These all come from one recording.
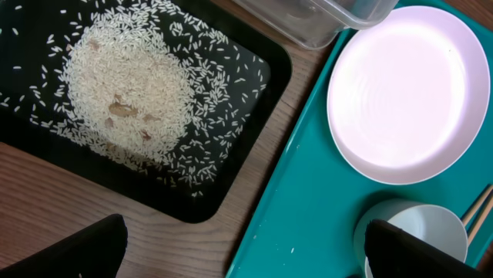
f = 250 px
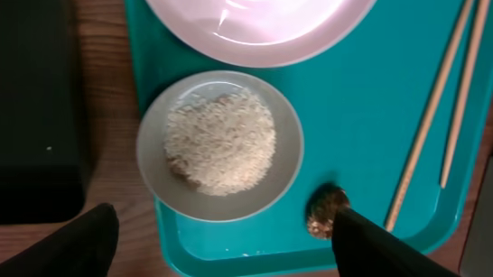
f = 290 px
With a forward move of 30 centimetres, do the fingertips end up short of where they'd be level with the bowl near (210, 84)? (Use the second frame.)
no

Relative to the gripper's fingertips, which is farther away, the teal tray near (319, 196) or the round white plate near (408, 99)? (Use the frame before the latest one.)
round white plate

